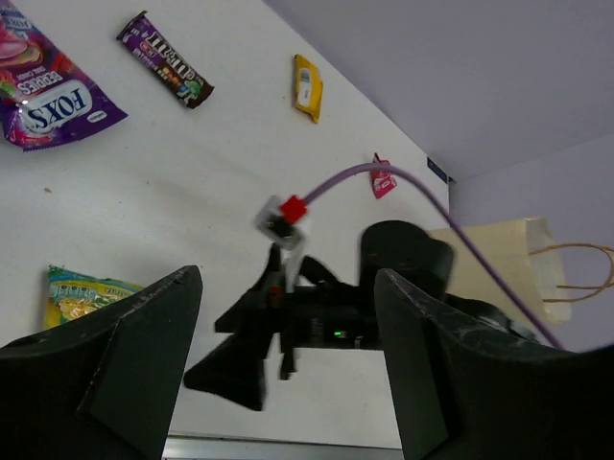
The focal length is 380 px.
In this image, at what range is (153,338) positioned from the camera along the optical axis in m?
0.103

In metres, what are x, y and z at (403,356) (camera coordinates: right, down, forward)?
(0.030, 0.035, 0.108)

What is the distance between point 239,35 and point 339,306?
50.8 cm

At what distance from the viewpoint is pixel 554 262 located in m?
0.680

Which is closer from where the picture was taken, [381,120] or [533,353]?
[533,353]

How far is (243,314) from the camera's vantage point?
28.4 cm

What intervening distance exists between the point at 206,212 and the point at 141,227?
92mm

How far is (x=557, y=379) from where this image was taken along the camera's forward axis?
45 millimetres

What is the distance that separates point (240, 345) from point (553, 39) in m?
0.766

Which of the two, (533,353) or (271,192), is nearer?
(533,353)

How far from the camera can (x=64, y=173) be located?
395 millimetres

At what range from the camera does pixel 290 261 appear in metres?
0.337

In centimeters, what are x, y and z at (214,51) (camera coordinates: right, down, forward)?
(-13.1, -28.0, 57.3)

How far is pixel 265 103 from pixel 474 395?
2.023 feet

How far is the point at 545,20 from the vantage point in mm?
643

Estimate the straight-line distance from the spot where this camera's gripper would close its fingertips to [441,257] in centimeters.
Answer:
15.7

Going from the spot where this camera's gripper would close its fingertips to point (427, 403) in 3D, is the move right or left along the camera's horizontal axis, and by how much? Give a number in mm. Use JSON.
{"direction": "right", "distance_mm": 35}

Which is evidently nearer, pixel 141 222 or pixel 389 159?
pixel 141 222

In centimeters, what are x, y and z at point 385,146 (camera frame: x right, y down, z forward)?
(19.6, -20.0, 86.1)

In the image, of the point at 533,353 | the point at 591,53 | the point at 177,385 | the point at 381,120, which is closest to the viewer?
the point at 533,353

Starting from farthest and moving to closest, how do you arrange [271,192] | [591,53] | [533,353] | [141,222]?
[591,53] > [271,192] > [141,222] > [533,353]

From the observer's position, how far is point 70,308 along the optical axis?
0.350m

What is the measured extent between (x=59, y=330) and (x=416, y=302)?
0.088m

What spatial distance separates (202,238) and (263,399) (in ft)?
0.805

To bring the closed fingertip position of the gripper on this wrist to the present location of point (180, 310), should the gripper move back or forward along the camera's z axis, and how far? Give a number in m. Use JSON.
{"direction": "back", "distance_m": 0.024}

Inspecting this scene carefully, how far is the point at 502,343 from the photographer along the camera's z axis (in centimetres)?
7.4

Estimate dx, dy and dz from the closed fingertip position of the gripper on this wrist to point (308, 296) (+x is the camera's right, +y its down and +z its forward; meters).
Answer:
(0.013, 0.038, 0.178)
